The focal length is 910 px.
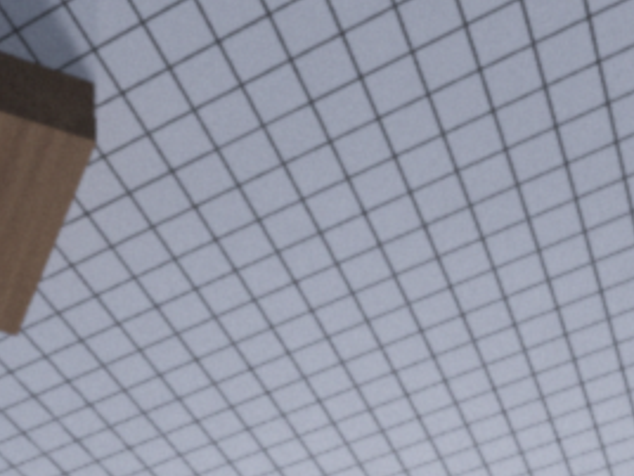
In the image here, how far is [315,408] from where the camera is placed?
1.381ft

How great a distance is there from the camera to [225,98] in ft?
1.034

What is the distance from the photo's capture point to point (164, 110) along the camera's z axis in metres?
0.313

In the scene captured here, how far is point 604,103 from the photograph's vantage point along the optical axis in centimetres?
34.9

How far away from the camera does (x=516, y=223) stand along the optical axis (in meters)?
0.375

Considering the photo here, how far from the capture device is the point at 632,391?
453mm
